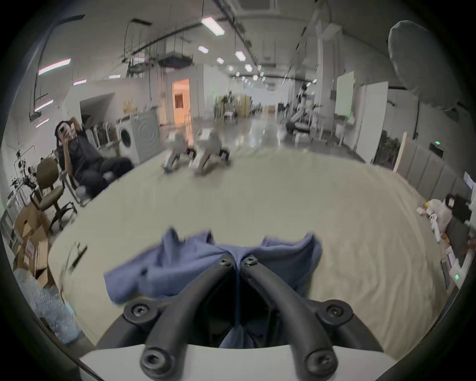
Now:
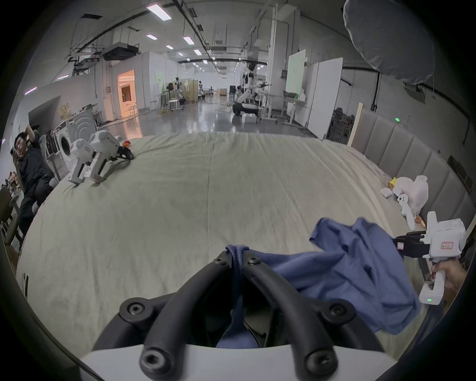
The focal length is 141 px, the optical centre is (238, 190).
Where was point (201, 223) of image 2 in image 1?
[327, 212]
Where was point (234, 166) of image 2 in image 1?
[328, 179]
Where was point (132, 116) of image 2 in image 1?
[186, 123]
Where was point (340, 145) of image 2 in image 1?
[387, 171]
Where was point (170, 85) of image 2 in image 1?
[224, 98]
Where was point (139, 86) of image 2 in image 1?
[193, 96]
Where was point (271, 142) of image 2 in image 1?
[343, 164]
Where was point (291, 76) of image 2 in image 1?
[341, 97]
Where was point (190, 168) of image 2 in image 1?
[298, 175]
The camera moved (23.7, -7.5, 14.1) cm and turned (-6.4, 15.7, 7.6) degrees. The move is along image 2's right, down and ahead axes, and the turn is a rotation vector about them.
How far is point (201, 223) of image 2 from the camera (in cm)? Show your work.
Match in image 1: (327, 212)
Lens distortion: too large to triangulate
Depth ≈ 28.2 cm
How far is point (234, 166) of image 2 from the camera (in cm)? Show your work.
Match in image 1: (328, 179)
Lens distortion: too large to triangulate
Depth ≈ 46.6 cm
